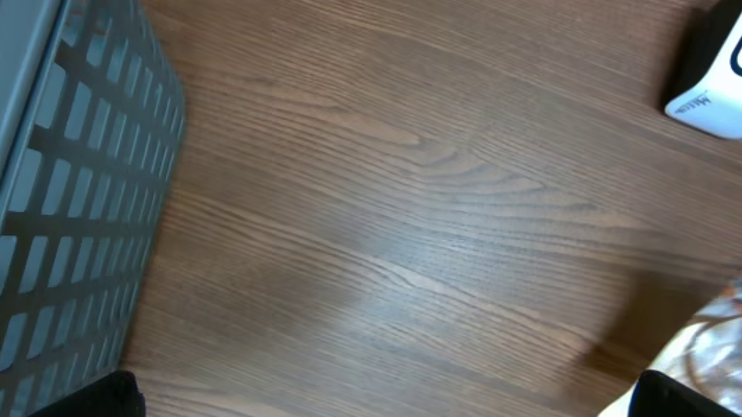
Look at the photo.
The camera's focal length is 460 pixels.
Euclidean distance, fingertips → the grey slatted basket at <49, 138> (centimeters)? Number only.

18.0

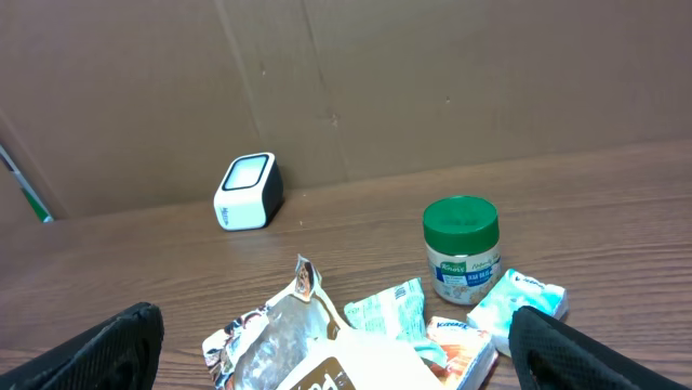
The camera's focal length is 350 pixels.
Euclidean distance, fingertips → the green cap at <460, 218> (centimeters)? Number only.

24.5

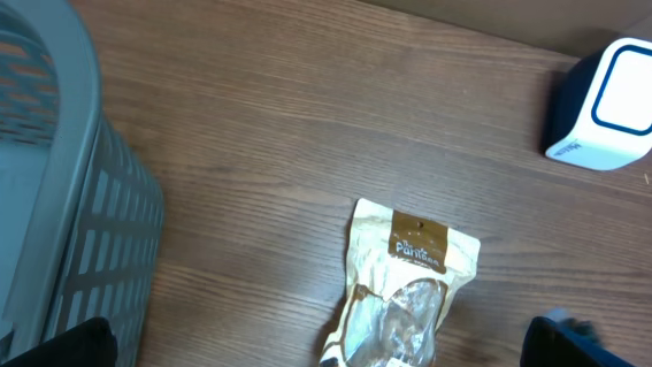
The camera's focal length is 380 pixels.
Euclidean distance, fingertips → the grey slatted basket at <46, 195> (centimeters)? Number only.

12.7

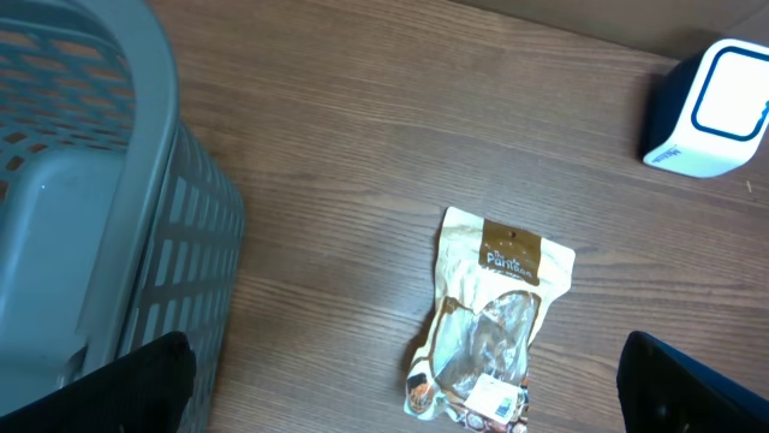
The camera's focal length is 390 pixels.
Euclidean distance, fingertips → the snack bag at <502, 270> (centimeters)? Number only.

34.0

